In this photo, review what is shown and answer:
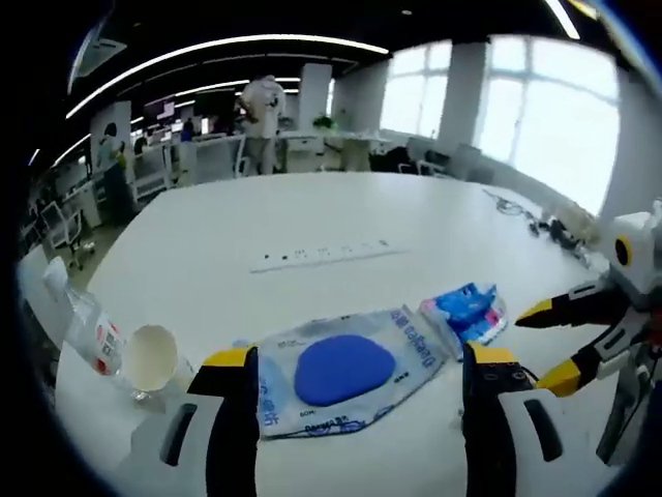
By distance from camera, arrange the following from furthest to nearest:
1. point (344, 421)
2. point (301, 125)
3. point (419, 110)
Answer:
1. point (301, 125)
2. point (419, 110)
3. point (344, 421)

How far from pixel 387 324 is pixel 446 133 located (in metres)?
2.985

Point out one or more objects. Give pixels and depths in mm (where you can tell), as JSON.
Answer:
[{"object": "blue flowered tissue pack", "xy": [465, 311], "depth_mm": 284}, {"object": "socket strip", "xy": [326, 254], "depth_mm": 388}, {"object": "standing person", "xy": [264, 114], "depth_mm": 1806}, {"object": "plastic bottle", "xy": [89, 331]}, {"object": "paper cup", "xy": [151, 357]}, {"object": "white table", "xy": [361, 207], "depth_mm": 585}]

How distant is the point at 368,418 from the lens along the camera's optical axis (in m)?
0.163

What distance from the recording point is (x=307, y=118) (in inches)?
182.57

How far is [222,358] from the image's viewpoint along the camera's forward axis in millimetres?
83

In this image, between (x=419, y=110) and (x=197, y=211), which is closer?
(x=197, y=211)

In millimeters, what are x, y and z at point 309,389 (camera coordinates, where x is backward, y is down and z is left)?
(-179, 129, 43)

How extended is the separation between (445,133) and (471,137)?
0.440 m

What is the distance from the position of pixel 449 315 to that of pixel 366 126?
4851 mm

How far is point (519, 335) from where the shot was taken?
263 millimetres

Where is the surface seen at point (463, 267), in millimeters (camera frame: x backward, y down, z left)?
(-405, 25, -222)

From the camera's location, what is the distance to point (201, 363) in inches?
7.16

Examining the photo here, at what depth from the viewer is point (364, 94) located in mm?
3964

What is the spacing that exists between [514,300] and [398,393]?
30.5cm

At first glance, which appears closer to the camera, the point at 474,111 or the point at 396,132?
the point at 474,111

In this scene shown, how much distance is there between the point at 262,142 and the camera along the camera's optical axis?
6.710 feet

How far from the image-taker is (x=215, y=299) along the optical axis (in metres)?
0.265
